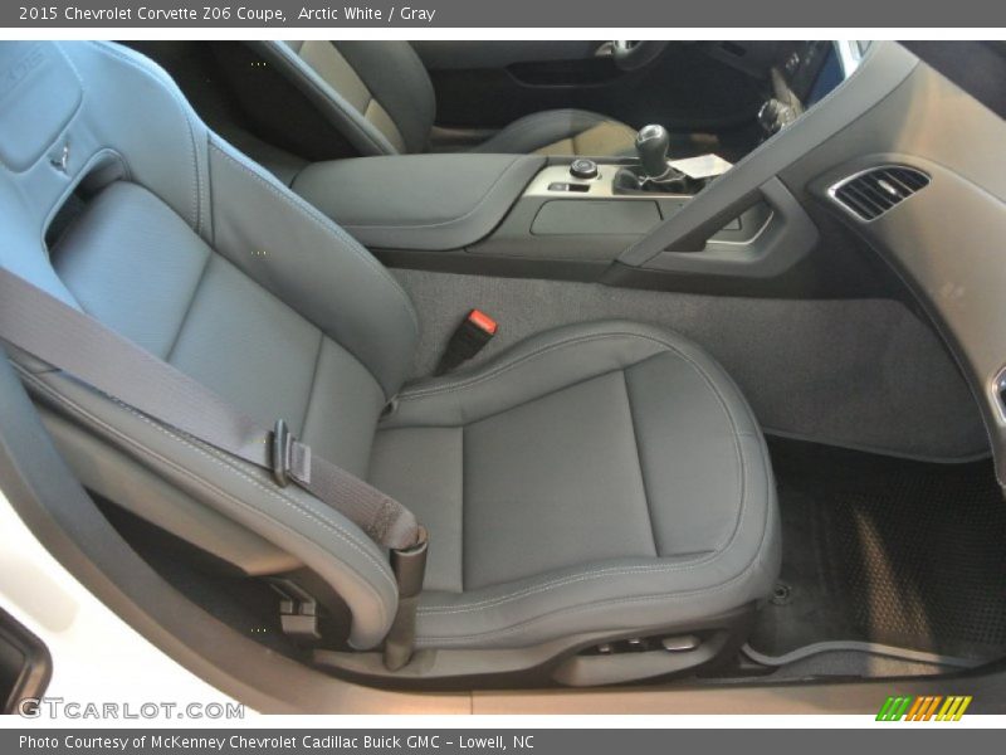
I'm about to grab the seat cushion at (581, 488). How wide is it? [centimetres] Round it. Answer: 53cm
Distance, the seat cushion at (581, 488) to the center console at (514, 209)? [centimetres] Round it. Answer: 47cm
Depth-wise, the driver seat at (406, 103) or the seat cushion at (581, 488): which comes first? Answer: The seat cushion
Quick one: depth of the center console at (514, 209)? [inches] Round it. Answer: 72in
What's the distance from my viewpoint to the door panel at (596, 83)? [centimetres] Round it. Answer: 249cm
